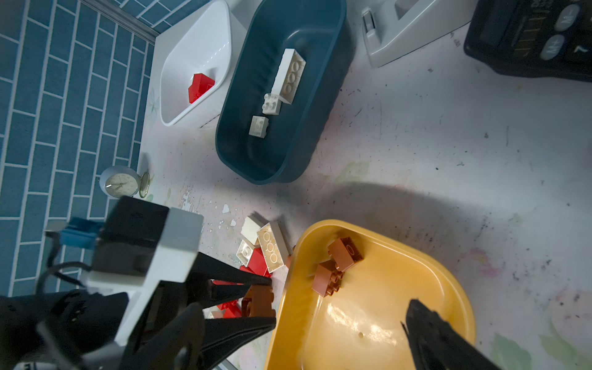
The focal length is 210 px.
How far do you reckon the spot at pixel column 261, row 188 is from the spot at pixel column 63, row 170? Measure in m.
0.652 m
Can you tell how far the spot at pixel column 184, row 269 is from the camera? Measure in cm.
11.9 cm
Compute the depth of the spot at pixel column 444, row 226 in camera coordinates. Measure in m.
0.215 m
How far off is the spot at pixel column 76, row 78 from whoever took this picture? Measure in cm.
59.2 cm
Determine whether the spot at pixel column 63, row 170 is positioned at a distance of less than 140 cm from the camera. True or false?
True
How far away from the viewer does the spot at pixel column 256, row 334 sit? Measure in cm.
17.0 cm
